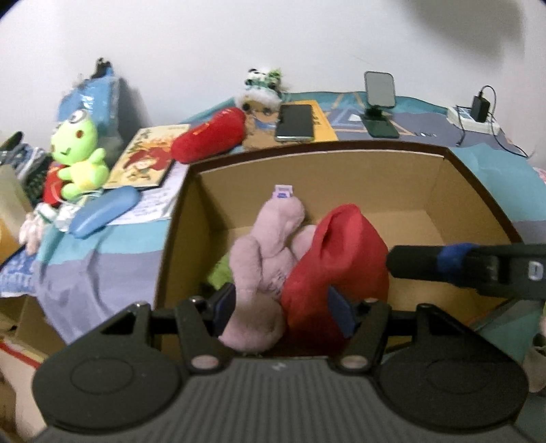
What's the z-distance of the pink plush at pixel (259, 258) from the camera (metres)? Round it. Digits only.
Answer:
0.22
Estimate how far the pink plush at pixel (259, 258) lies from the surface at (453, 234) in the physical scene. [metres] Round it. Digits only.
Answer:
0.25
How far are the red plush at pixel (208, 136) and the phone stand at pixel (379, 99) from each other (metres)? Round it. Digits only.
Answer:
0.36
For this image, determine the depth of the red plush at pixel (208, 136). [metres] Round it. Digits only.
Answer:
0.43
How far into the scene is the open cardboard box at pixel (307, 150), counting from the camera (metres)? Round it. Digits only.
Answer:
0.27
